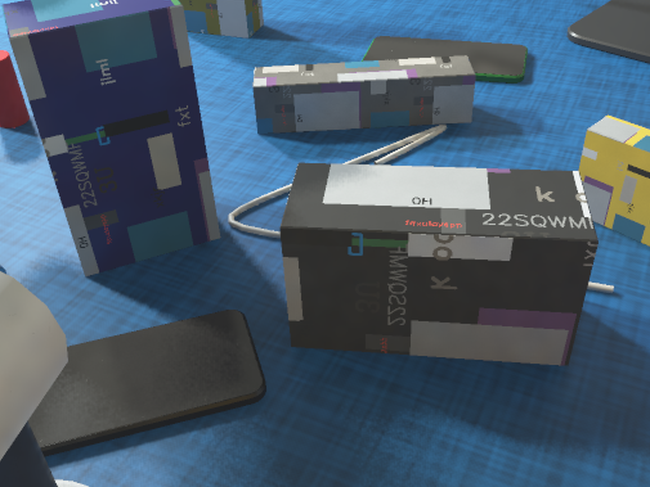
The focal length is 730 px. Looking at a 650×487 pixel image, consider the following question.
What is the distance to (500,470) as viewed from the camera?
1.210ft

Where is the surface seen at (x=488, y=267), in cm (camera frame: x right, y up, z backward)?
(8.5, -1.3, -38.3)

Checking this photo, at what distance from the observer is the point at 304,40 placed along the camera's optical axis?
0.804m

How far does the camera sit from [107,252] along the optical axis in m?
0.495

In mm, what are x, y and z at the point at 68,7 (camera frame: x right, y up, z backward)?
(-152, 140, -425)

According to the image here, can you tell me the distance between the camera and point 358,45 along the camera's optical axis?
2.580 ft

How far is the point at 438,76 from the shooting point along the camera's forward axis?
61.6 centimetres

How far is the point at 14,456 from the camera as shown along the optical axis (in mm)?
246

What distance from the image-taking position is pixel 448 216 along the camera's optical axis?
0.384m

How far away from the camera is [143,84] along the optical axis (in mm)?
437

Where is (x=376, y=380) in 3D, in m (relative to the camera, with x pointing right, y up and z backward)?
(0.029, -0.079, -0.417)

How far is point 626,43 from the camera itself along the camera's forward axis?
73.7 cm
